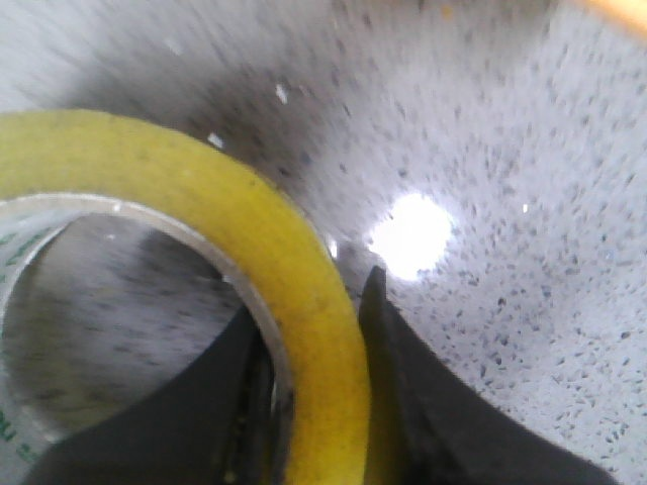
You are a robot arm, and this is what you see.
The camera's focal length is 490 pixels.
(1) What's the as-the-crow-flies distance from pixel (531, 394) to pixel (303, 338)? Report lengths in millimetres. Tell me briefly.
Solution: Around 96 mm, point to point.
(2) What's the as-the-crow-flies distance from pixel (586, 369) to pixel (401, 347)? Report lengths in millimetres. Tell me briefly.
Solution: Around 93 mm, point to point.
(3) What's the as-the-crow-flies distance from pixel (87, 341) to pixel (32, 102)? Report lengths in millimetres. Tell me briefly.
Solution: Around 74 mm, point to point.
